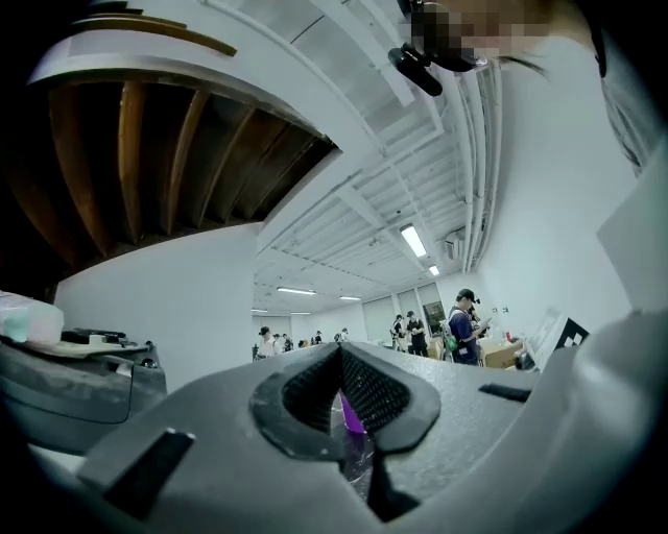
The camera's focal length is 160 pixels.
**Question:** Please tell me whether point (x=442, y=275) or point (x=227, y=280) is farther from the camera.
A) point (x=227, y=280)
B) point (x=442, y=275)
**Answer:** B)

**Question:** Looking at this photo, what's the depth of point (x=289, y=183)?
A) 0.84 metres
B) 1.45 metres
C) 2.52 metres
D) 4.36 metres
**Answer:** B)

**Question:** How far away does point (x=192, y=239) sit from the point where this was shot?
A) 4.63 metres
B) 9.31 metres
C) 2.30 metres
D) 1.14 metres
**Answer:** D)

**Question:** What's nearer the camera in this picture, point (x=215, y=273) or point (x=401, y=229)?
A) point (x=401, y=229)
B) point (x=215, y=273)
**Answer:** B)

**Question:** how far away is point (x=327, y=265) from the camera in this shot
A) 3.50 metres
B) 5.60 metres
**Answer:** A)

